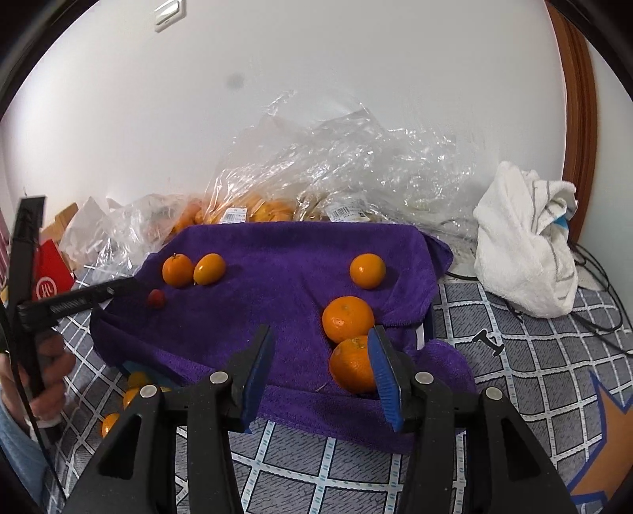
From the camera's point of view, is pixel (432, 322) more than 11 cm away? Reply YES or NO.
=> YES.
I'd like to know which is nearer the camera: pixel (484, 264) or pixel (200, 265).
=> That would be pixel (484, 264).
I'd like the distance from the camera to pixel (365, 76). [centimetres]
=> About 29.3 cm.
pixel (194, 450) or pixel (153, 235) nearer to camera
=> Pixel (194, 450), I think.
Is pixel (495, 119) less than 10 cm away from where the picture was taken? Reply YES or NO.
=> NO.
